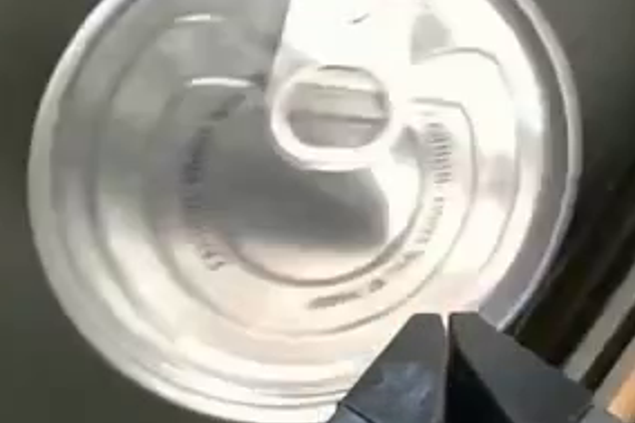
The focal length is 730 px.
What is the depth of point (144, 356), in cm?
14.6
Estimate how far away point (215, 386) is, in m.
0.151
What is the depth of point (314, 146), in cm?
14.3
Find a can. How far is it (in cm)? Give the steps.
Position in the image: (305, 160)
Edges: (52, 284), (544, 23)
Size in pixels = sqrt((544 - 52)^2 + (284 - 23)^2) = 557 px
Real size: about 11.0 cm
Depth = focal length * real size / size in pixels = 730 * 11.0 / 557 = 14.4 cm
